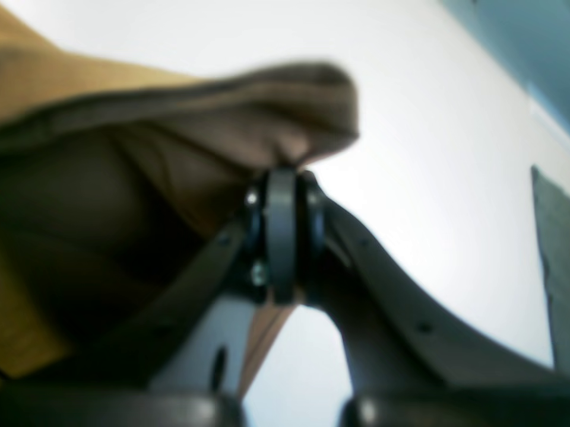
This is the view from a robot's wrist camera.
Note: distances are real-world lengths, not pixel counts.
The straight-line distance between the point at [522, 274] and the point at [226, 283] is 18.1 in.
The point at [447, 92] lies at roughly 17.7 in from the camera.
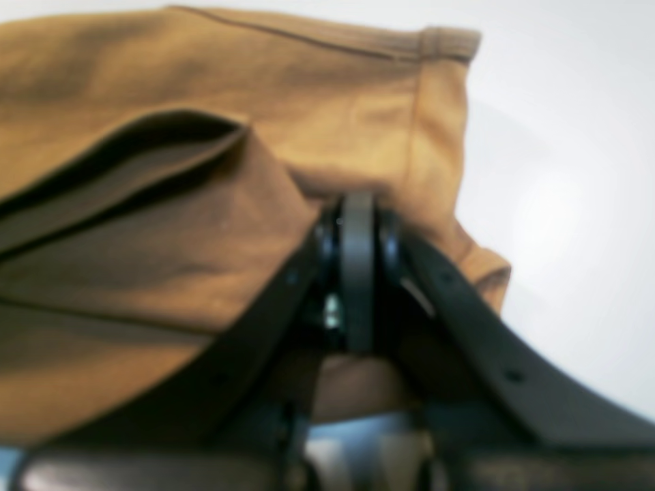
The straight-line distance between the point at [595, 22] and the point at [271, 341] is 10.4 in.
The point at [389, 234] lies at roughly 3.7 in from the camera.
